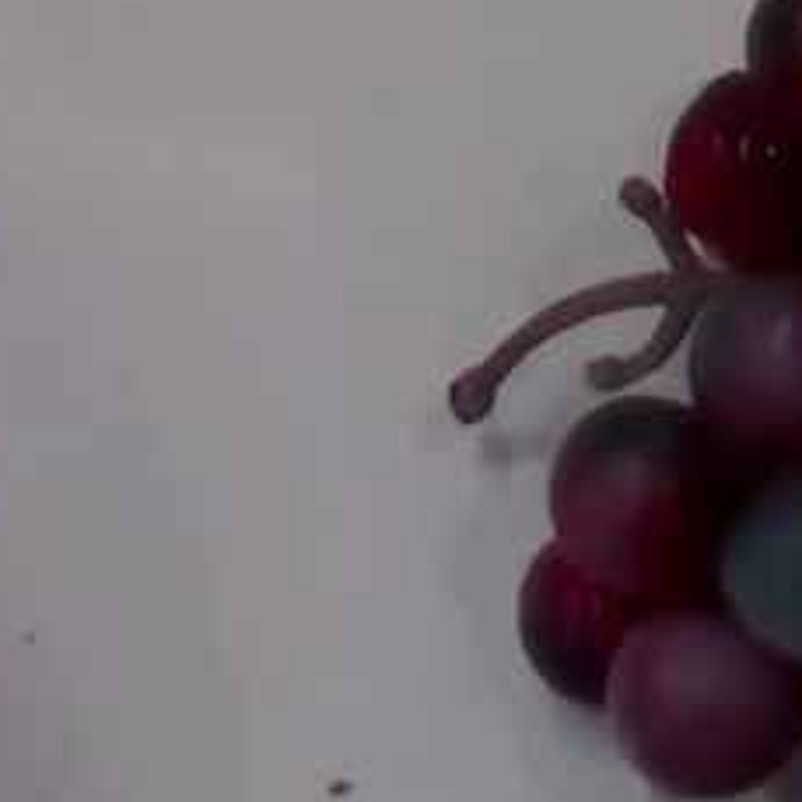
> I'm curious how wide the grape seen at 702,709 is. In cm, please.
1.8 cm
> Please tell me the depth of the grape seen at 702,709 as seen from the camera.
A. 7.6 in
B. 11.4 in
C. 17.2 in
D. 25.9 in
A.
